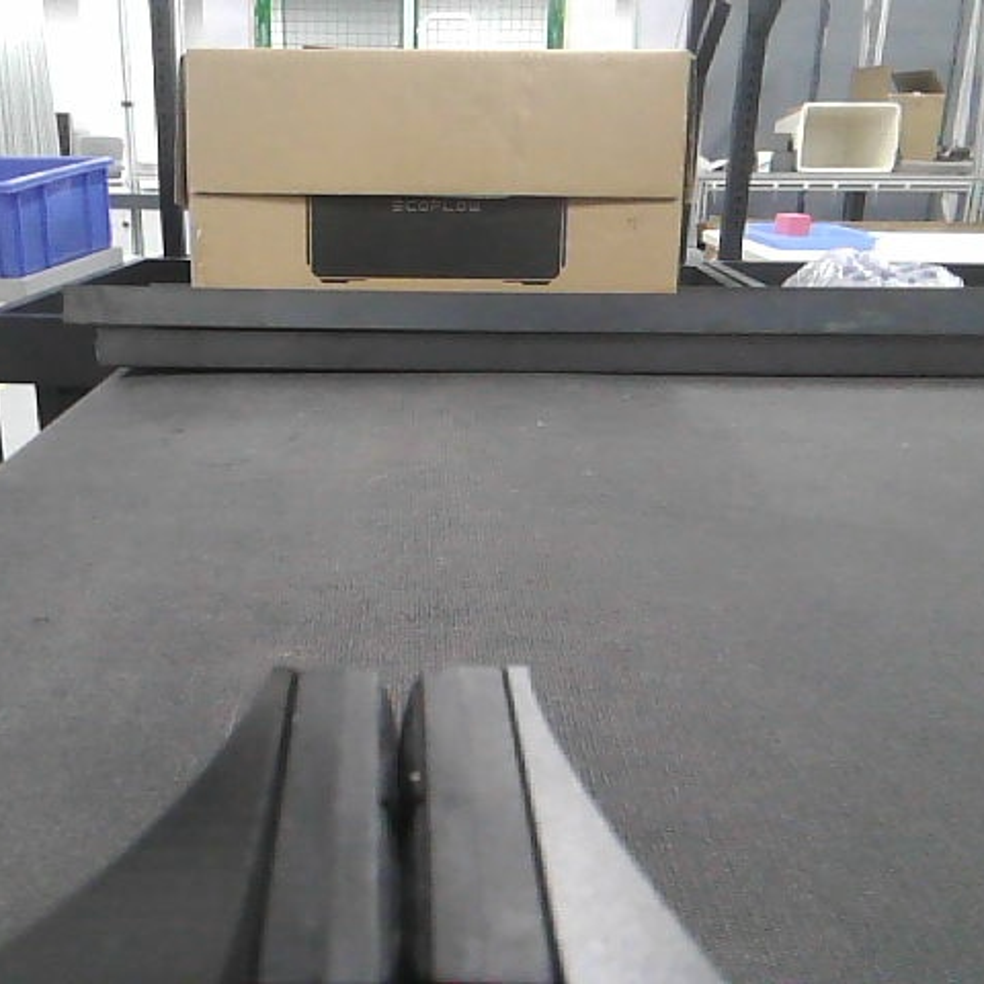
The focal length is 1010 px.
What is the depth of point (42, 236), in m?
1.512
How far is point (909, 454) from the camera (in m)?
0.730
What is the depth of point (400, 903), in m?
0.077
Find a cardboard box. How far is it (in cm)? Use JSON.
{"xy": [347, 169], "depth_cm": 91.2}
